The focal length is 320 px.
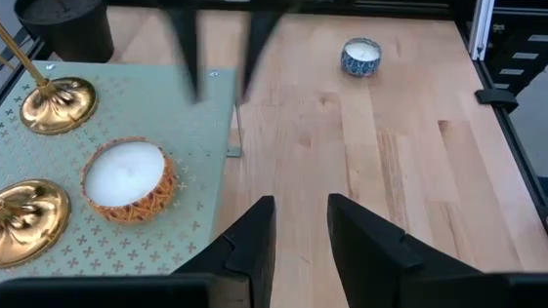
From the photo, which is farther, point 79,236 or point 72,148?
point 72,148

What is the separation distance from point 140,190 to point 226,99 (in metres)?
0.124

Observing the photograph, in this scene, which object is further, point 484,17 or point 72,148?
point 484,17

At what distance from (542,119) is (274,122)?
63.41 inches

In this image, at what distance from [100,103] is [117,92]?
0.020m

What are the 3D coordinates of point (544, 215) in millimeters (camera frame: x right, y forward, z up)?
(323, 379, -74)

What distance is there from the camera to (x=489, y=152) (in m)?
0.435

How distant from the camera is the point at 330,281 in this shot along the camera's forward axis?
34.1 cm

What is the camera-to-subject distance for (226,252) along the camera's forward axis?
66mm

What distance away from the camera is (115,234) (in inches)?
8.90

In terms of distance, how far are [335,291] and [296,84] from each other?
0.304 metres

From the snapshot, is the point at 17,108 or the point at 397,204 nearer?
the point at 17,108

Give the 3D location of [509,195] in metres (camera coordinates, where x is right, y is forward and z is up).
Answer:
(0.297, 0.400, -0.052)

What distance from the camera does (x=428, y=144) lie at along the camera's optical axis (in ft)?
1.441

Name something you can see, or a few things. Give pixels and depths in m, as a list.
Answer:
- orange woven holder [129,178]: 0.215 m
- bases [18,219]: 0.214 m

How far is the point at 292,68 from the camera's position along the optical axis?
514 mm

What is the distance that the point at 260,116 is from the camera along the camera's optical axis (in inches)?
18.13

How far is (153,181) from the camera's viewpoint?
213 mm
